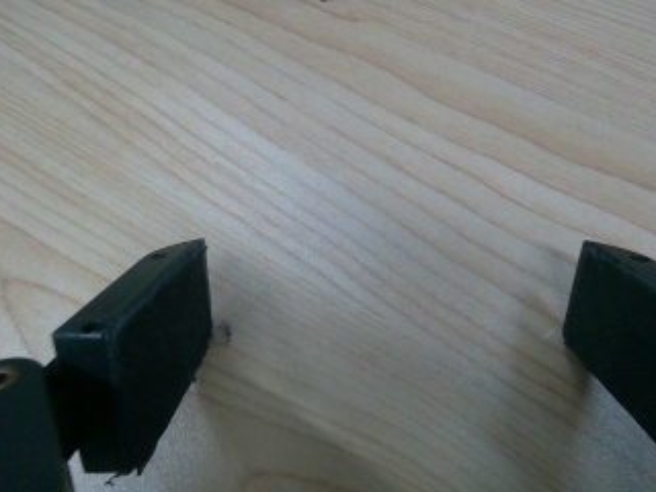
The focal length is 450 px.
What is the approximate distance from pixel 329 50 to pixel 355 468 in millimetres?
123

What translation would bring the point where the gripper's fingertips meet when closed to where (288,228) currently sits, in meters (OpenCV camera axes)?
(-0.023, -0.011, 0.003)

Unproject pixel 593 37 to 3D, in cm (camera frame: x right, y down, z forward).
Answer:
(8.9, -6.9, 14.4)

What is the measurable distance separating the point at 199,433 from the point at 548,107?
128 millimetres

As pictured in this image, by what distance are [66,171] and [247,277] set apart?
63 mm

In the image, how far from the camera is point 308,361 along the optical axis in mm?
99

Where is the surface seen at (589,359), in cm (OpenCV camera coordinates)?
(5.1, 2.2, 8.5)

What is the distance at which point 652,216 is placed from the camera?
11.2 centimetres

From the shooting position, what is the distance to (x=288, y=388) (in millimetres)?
96

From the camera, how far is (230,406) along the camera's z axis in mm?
95

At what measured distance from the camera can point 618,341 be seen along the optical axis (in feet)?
0.240

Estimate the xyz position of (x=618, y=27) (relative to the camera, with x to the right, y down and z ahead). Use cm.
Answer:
(9.8, -7.4, 14.6)

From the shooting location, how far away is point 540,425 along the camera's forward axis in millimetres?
90

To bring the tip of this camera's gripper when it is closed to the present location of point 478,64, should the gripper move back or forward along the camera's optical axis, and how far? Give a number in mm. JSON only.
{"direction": "forward", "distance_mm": 28}

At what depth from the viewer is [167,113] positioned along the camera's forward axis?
0.135 m

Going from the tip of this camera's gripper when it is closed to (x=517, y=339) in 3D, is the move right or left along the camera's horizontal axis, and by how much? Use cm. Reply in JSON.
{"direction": "right", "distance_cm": 3.0}

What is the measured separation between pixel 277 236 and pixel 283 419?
0.044 m

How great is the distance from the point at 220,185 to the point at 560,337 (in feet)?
0.304

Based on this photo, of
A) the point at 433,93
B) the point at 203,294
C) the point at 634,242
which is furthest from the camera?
the point at 433,93

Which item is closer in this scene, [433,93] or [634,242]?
[634,242]

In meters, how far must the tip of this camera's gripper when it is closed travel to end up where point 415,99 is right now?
0.057

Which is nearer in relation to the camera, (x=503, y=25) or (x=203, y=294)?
(x=203, y=294)

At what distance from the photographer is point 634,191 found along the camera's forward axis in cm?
11.6

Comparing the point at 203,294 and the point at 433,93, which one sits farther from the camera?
the point at 433,93

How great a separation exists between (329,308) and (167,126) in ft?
0.245

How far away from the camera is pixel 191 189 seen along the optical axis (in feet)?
0.398

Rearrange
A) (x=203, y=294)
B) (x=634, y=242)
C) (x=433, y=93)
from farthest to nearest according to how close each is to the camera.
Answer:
1. (x=433, y=93)
2. (x=634, y=242)
3. (x=203, y=294)
